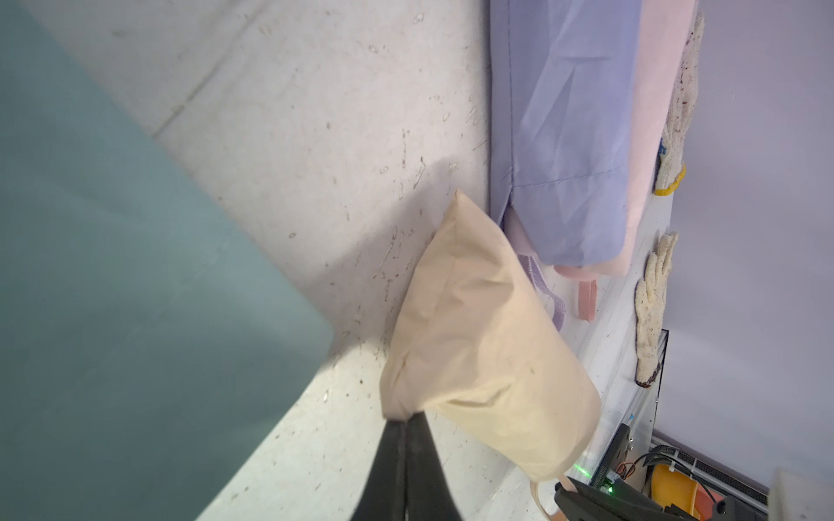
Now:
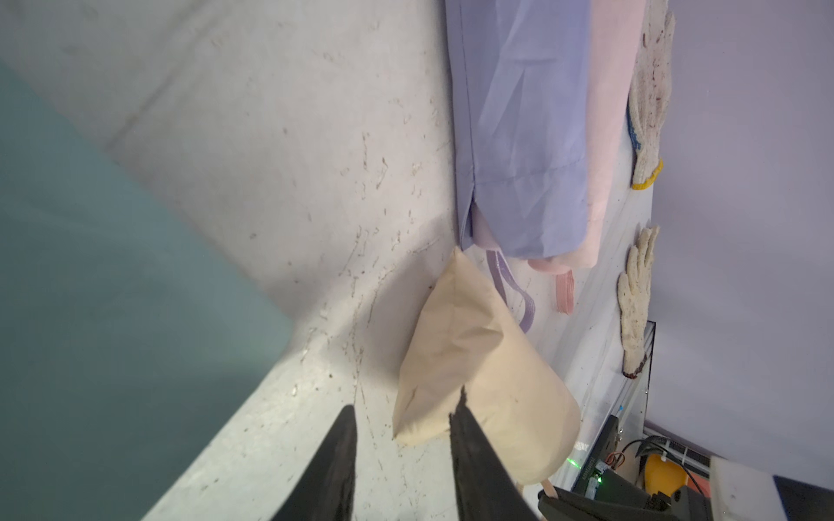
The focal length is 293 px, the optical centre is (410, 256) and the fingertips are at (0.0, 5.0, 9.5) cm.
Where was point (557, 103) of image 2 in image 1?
[606, 103]
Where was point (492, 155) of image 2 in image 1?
[534, 157]
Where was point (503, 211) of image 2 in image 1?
[541, 215]
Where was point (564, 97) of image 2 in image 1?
[614, 97]
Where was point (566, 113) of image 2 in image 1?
[615, 114]
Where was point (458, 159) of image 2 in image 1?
[493, 159]
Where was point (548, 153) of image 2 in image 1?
[594, 156]
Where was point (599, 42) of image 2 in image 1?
[645, 40]
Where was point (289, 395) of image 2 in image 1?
[320, 401]
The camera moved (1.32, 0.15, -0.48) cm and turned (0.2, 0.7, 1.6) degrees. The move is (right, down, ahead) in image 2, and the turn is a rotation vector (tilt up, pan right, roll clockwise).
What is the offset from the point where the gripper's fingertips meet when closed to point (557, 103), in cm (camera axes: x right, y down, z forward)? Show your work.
In image 1: (606, 103)
Lens distortion: small
Corrected for the turn = (606, 103) rotated by (-0.2, -0.7, -1.6) degrees = (596, 100)
Disparity in x = 596 - 557 = 39 px
Pixels from centre = 596 - 410 = 186 px
Depth = (focal length · move right - pixels from centre · move ahead) / disparity = (293 · 1.32 - 186 · (-0.48)) / 39 = (386.76 - (-89.28)) / 39 = 476.04 / 39 = 12.2 cm
Right of the camera ≈ 6.1 cm
Down from the camera ≈ -6.0 cm
From the fingertips = (right, down, depth) - fingertips = (6.1, -6.0, 12.2) - (0.0, 5.0, 9.5) = (6.1, -11.0, 2.7) cm
Between the fingers? no
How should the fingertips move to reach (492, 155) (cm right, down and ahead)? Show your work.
In image 1: (534, 157)
Lens distortion: small
Corrected for the turn = (534, 157) rotated by (-0.2, -0.7, -1.6) degrees = (527, 155)
Disparity in x = 527 - 492 = 35 px
Pixels from centre = 527 - 410 = 117 px
Depth = (focal length · move right - pixels from centre · move ahead) / disparity = (293 · 1.32 - 117 · (-0.48)) / 35 = (386.76 - (-56.16)) / 35 = 442.92 / 35 = 12.7 cm
Right of the camera ≈ 3.6 cm
Down from the camera ≈ -4.1 cm
From the fingertips = (right, down, depth) - fingertips = (3.6, -4.1, 12.7) - (0.0, 5.0, 9.5) = (3.6, -9.1, 3.2) cm
Between the fingers? no
